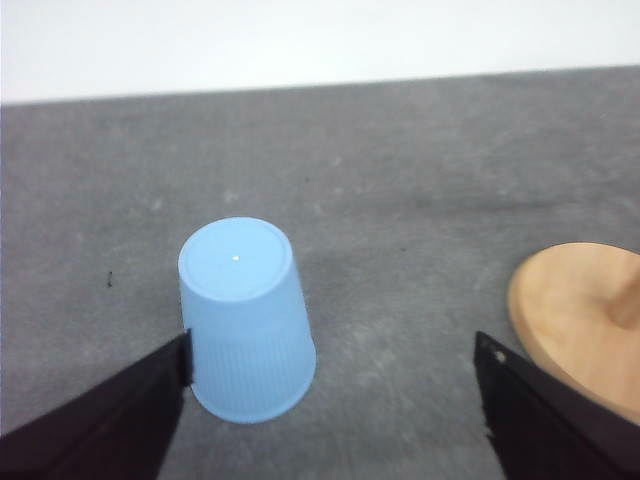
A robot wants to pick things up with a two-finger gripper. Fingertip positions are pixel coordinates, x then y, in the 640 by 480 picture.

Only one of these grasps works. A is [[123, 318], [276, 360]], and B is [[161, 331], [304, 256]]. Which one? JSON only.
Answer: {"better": "B", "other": "slips"}

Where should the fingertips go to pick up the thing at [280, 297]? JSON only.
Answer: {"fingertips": [[166, 320], [317, 288]]}

